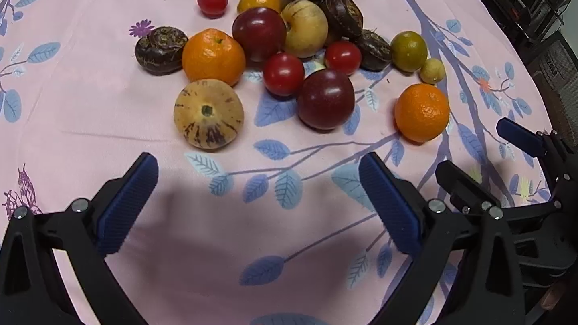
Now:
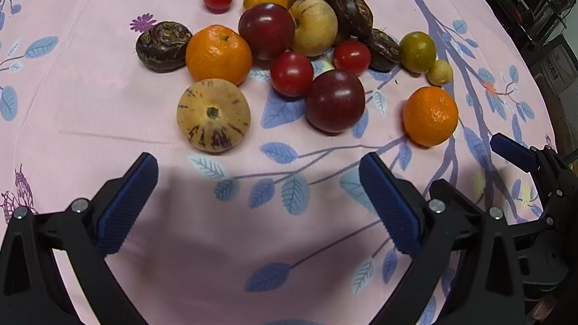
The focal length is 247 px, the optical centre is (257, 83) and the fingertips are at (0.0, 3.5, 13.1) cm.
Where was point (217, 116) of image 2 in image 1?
[211, 114]
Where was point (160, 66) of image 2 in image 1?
[158, 69]
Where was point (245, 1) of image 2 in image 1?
[239, 6]
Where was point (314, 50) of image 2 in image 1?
[305, 51]
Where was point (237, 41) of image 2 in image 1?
[231, 43]
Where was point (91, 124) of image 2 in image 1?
[92, 123]
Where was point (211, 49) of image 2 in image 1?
[205, 51]
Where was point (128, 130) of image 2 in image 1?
[127, 129]
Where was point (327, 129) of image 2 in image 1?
[319, 126]
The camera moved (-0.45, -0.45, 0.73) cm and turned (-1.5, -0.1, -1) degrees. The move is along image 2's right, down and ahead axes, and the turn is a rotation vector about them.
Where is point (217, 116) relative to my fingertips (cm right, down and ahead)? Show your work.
Match in image 1: (211, 114)
Lens distortion: small
With the camera's turn undone = (211, 114) rotated by (1.5, 0.1, 1) degrees = (211, 107)
Disparity in y = 107 - 116 = -9 px, too small to triangulate
Depth by eye ~ 12.8 cm
Right of the camera = (x - centre x) * depth / focal length = (217 - 257) * 12.8 / 247 = -2.1 cm
Down from the camera = (y - centre y) * depth / focal length = (116 - 83) * 12.8 / 247 = 1.7 cm
Offset = (right, down, depth) - fingertips = (-2.1, 1.7, 12.8) - (0.0, 3.5, 13.1) = (-2.1, -1.8, -0.3) cm
Between the fingers? maybe
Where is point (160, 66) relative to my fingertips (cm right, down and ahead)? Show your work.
Match in image 1: (158, 69)
Lens distortion: small
With the camera's turn undone = (158, 69) rotated by (1.5, 0.1, 1) degrees = (159, 61)
Disparity in y = 61 - 66 = -5 px, too small to triangulate
Depth by eye ~ 16.4 cm
Right of the camera ~ -6.9 cm
Down from the camera ~ -1.2 cm
Offset = (right, down, depth) - fingertips = (-6.9, -1.2, 16.4) - (0.0, 3.5, 13.1) = (-6.9, -4.7, 3.3) cm
Between the fingers? no
